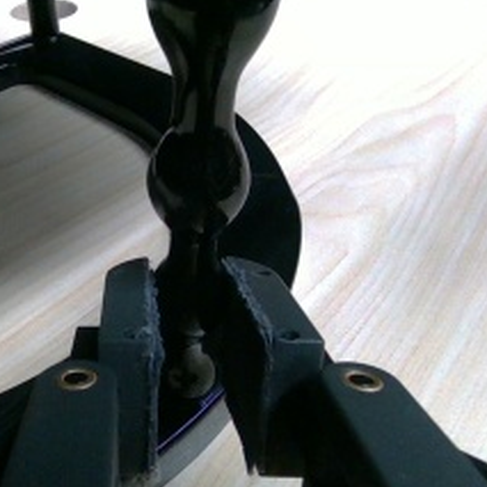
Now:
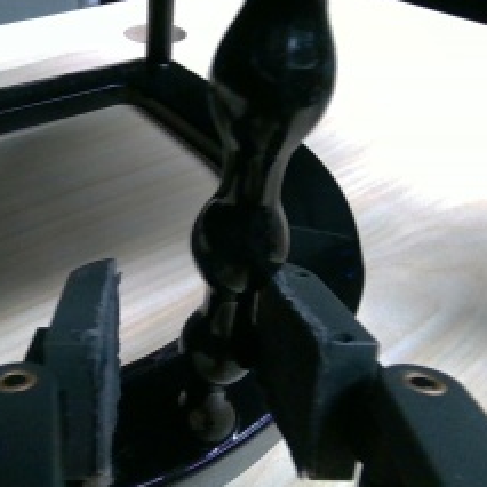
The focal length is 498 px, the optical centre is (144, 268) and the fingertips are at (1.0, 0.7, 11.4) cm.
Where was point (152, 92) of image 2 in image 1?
[46, 68]
